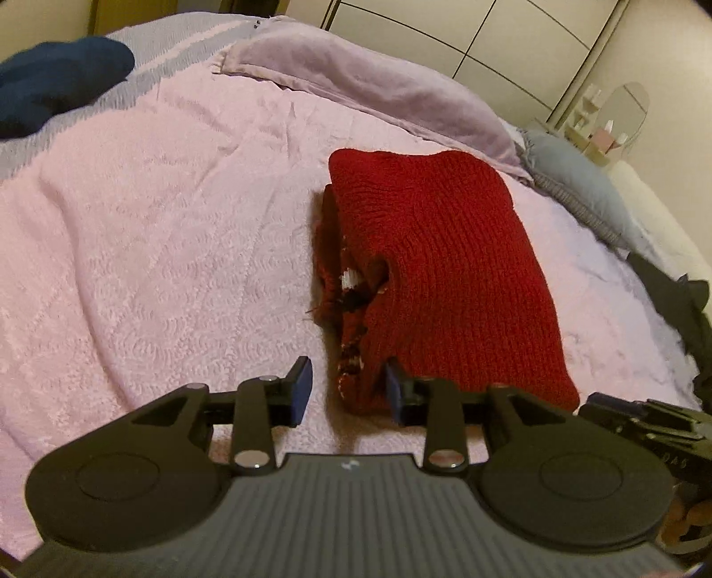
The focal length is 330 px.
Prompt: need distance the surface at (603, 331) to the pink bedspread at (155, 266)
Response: Roughly 567 mm in a straight line.

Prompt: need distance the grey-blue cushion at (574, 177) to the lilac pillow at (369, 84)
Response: Roughly 542 mm in a straight line.

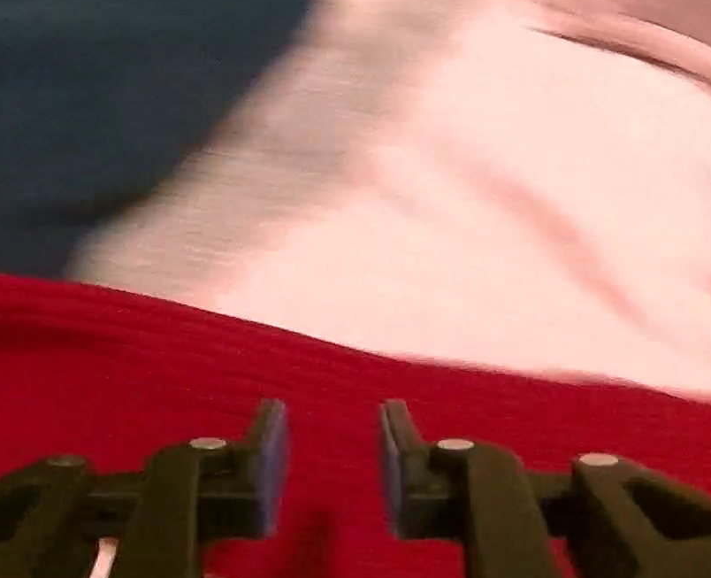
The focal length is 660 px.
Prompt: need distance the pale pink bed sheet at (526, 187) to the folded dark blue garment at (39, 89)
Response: Roughly 225 mm in a straight line.

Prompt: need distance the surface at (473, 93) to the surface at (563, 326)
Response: Roughly 149 mm in a straight line.

